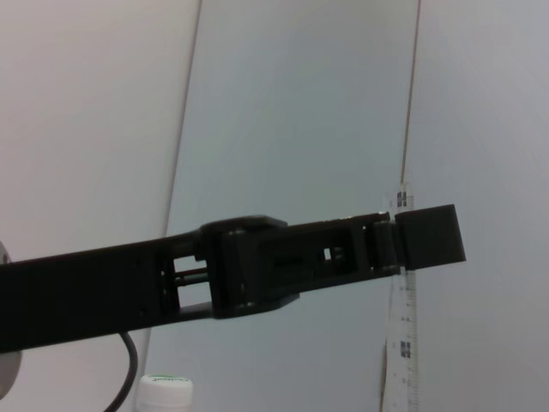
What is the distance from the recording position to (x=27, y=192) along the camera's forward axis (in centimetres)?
68.0

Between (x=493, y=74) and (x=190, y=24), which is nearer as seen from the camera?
(x=493, y=74)

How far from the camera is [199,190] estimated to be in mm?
772

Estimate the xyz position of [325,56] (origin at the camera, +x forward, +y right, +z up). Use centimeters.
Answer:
(65.8, 5.7, 19.1)

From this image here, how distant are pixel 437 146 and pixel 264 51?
12.59 inches

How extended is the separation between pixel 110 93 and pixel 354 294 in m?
0.47

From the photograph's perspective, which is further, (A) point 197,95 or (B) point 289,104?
(A) point 197,95

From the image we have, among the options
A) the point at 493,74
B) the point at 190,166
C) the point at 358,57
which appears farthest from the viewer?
the point at 190,166

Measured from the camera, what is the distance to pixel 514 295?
43.7cm

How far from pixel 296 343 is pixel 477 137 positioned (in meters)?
0.29

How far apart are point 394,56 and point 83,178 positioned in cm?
44.5

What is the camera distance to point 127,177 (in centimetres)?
77.1

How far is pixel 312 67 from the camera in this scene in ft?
2.19

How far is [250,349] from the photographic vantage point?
628 millimetres

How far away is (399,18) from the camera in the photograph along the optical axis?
1.941 feet

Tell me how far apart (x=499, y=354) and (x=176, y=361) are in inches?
17.42

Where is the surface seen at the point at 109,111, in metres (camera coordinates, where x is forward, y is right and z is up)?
(0.758, -0.248, 0.139)

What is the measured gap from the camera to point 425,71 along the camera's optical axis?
0.56 meters

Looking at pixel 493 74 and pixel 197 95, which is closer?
pixel 493 74

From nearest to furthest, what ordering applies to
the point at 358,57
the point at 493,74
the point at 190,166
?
the point at 493,74 → the point at 358,57 → the point at 190,166

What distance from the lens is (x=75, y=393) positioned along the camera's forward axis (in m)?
0.71

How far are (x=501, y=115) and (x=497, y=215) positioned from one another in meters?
0.10

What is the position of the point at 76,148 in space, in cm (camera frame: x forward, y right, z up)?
(72.4, -28.2, 8.2)
